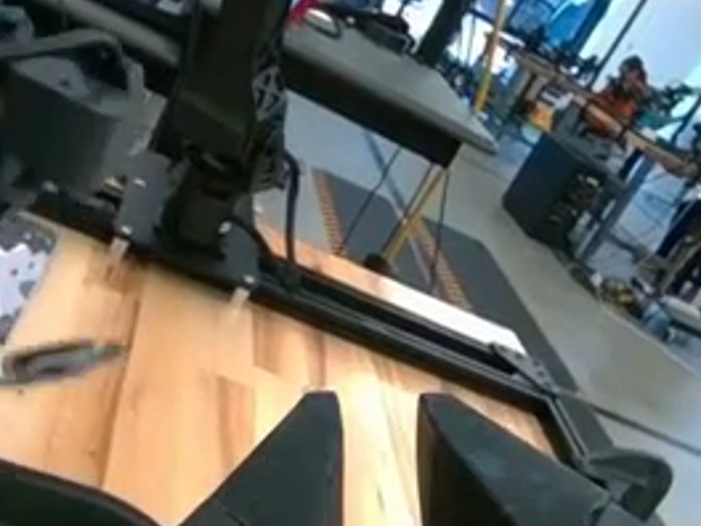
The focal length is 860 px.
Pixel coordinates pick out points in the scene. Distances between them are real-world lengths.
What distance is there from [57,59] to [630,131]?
5.006 metres

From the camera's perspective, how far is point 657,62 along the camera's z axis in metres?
5.534

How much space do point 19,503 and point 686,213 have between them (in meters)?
4.744

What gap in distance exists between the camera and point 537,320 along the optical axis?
395.7 centimetres

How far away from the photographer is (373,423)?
2.157 feet

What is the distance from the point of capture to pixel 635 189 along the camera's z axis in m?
4.905

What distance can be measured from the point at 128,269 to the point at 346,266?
0.276 m

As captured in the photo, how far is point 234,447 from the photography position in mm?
542

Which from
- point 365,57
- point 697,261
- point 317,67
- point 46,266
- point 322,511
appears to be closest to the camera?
point 322,511

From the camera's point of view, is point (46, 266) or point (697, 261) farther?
point (697, 261)

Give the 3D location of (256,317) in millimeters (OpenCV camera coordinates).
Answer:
(-80, 46, 711)

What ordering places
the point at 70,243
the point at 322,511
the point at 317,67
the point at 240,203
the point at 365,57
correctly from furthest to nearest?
1. the point at 365,57
2. the point at 317,67
3. the point at 240,203
4. the point at 70,243
5. the point at 322,511

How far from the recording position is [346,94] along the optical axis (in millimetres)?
1157

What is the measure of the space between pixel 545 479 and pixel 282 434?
2.8 cm

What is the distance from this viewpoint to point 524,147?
18.333 feet

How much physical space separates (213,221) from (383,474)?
0.824ft

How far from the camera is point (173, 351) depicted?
1.976ft

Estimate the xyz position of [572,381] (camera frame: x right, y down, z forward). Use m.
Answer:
(0.892, 0.481, 3.519)

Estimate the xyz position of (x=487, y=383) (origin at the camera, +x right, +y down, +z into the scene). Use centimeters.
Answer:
(12.5, 11.2, 80.1)

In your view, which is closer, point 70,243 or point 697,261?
point 70,243

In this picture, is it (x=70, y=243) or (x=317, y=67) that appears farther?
(x=317, y=67)

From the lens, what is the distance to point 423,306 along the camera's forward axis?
888 mm

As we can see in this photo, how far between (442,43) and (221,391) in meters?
1.043
